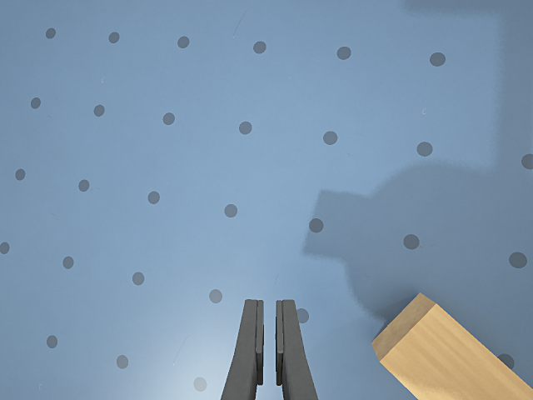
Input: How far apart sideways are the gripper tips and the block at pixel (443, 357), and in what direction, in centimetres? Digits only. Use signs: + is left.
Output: -7.2
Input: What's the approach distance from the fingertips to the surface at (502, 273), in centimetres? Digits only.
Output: 3.4
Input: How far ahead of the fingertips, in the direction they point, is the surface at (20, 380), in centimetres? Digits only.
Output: 1.9
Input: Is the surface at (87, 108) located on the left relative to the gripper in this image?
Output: Yes.
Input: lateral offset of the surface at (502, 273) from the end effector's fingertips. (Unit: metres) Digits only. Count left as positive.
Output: -0.110
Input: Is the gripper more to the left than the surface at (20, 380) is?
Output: No.
